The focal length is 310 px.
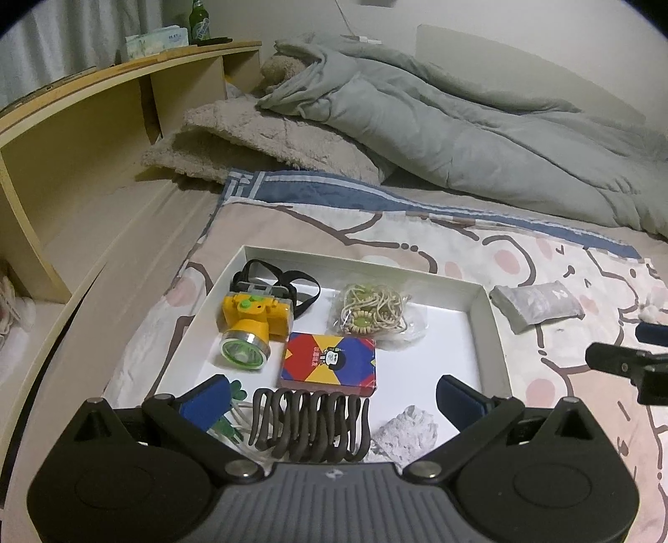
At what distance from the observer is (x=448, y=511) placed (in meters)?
0.046

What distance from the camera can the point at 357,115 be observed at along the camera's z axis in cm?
51.4

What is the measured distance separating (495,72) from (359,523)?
4.188 ft

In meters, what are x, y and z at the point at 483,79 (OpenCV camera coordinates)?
(0.534, -0.809, 0.805)

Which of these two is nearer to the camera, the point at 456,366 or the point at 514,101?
the point at 456,366

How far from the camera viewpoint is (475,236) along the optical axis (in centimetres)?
47.2

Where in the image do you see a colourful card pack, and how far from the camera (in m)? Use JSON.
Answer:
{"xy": [329, 363], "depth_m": 0.303}

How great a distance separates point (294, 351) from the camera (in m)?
0.310

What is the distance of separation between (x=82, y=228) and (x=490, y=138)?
919mm

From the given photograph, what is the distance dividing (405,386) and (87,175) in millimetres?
810

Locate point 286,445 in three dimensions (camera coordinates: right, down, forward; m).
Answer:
(-0.037, 0.108, 0.226)

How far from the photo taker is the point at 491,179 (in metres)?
0.591

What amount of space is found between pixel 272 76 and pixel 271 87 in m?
0.071

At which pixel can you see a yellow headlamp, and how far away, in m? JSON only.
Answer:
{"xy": [250, 329], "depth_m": 0.291}

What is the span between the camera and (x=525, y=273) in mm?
431

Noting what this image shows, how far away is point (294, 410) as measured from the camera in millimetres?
246

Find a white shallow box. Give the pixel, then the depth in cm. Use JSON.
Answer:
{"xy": [493, 336], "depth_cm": 32.3}

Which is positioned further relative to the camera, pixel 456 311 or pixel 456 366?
pixel 456 311

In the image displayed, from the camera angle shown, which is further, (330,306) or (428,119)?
(428,119)

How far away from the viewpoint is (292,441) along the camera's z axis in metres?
0.228

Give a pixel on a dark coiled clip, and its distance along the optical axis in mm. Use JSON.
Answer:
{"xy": [311, 422], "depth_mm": 238}
